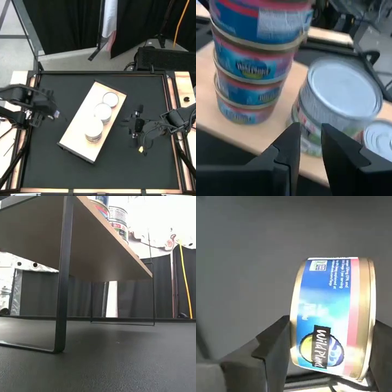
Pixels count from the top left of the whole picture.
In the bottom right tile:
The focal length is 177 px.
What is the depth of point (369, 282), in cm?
9.2
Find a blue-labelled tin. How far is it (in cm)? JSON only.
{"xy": [331, 316], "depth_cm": 8.9}
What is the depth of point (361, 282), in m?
0.09
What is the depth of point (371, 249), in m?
0.26
